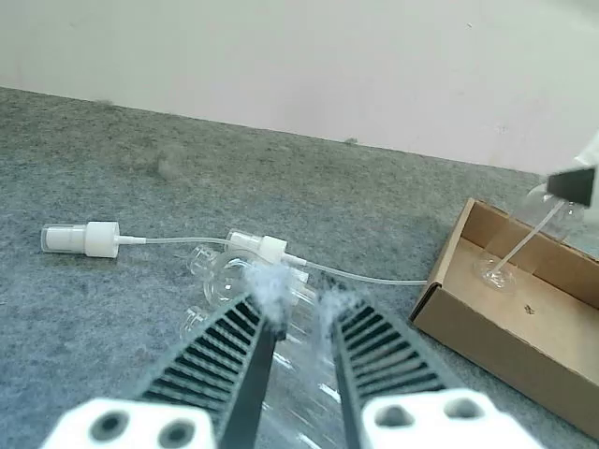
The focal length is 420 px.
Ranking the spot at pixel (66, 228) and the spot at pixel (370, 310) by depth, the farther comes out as the spot at pixel (66, 228).
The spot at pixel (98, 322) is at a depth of 23.5 cm.
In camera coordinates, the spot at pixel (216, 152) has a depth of 40.6 cm.
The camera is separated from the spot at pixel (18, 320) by 22.2 cm.
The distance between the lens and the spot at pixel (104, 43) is 38.8 cm.
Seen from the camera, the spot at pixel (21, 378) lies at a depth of 20.1 cm.
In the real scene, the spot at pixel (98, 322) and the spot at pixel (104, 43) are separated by 27.6 cm, point to point.
